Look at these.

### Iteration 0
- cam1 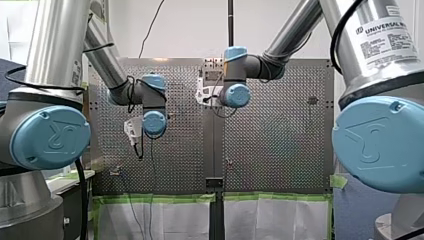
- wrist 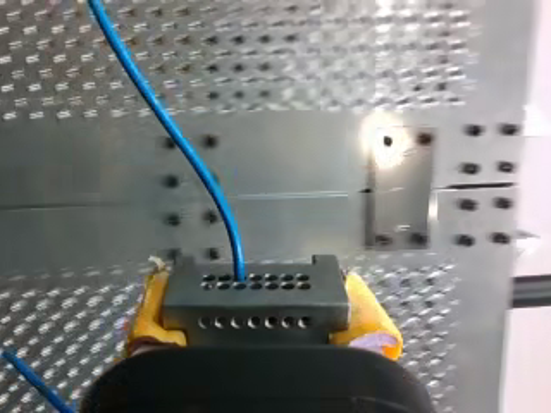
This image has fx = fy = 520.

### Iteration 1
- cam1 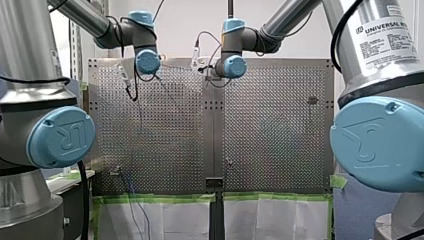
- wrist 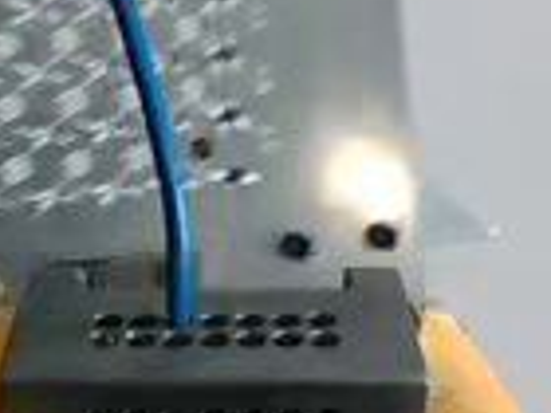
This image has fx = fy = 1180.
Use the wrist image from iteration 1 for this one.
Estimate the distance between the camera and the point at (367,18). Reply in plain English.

I'd say 396 mm.

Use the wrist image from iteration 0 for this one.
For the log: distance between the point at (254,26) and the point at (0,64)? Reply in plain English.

~189 mm

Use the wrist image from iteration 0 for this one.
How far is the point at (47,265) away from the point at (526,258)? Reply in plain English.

The distance is about 421 mm.

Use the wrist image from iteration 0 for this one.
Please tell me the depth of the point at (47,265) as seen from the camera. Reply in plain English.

Estimated at 405 mm.

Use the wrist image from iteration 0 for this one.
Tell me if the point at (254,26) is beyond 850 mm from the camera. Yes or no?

No

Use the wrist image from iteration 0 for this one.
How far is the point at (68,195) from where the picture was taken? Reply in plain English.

Looks like 397 mm.

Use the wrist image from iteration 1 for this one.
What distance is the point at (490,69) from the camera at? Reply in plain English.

The camera is 421 mm from the point at (490,69).

